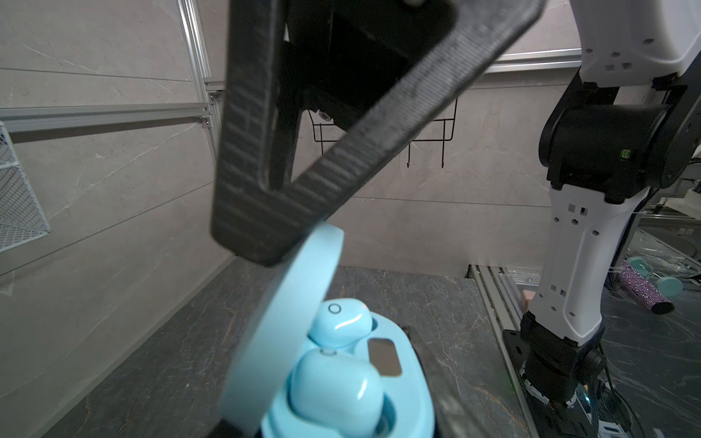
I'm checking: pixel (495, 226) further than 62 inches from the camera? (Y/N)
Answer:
N
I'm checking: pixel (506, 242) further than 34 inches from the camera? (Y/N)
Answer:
N
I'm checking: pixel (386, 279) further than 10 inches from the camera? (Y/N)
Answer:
Y
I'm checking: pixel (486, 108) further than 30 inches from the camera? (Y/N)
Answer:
N
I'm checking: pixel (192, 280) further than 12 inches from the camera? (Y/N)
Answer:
Y
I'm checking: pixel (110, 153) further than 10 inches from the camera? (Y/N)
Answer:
Y
